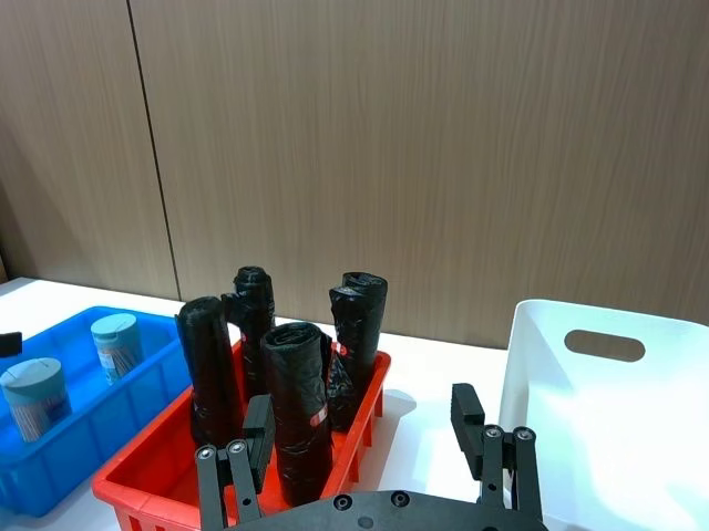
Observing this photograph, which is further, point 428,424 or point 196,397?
point 428,424

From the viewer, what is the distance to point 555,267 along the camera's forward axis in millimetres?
538

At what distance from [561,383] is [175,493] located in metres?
0.42

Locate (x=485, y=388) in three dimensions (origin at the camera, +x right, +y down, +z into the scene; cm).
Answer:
(16.0, 14.8, 52.2)

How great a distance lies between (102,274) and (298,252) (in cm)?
40.3

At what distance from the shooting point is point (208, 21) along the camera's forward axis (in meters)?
0.57

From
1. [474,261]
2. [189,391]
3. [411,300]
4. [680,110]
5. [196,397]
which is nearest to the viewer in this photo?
[196,397]

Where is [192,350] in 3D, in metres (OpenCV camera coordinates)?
(-0.135, 0.071, 0.365)

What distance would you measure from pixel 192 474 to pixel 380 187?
0.39 meters

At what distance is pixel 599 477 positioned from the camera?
39.8cm

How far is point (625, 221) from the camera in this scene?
493 mm

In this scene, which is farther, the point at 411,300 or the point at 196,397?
the point at 411,300

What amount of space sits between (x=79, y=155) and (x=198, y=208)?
232mm

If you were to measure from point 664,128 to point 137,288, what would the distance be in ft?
2.62

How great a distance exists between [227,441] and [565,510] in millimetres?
302

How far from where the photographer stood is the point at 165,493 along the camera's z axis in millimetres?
381

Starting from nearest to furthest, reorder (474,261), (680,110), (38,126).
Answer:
1. (680,110)
2. (474,261)
3. (38,126)

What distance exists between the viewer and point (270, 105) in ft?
1.91

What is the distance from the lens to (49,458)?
1.176 ft

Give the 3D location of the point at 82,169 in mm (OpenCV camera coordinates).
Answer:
(-447, -160, 716)

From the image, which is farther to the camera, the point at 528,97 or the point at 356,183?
the point at 356,183

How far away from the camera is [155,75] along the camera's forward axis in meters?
0.62

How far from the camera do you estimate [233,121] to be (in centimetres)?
60.7
